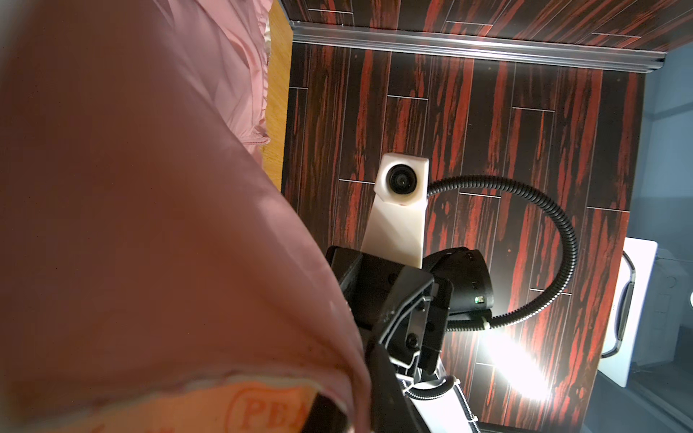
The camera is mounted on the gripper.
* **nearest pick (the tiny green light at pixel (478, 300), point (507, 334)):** the tiny green light at pixel (478, 300)
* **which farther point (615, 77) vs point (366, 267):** point (615, 77)
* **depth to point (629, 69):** 0.623 m
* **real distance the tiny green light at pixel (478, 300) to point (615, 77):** 0.808 m
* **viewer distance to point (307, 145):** 0.688 m
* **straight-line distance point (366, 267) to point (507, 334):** 0.719 m
